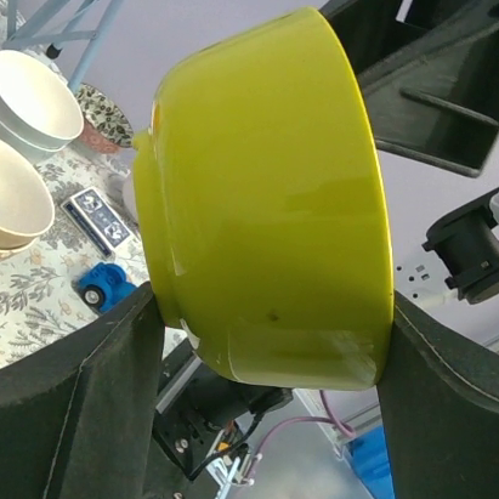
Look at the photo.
The longest measurement of the bowl at (271, 190) is around 8.8 cm.
